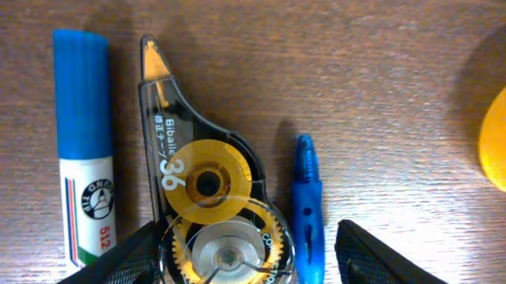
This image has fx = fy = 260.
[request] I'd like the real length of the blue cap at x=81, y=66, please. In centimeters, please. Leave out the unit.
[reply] 4
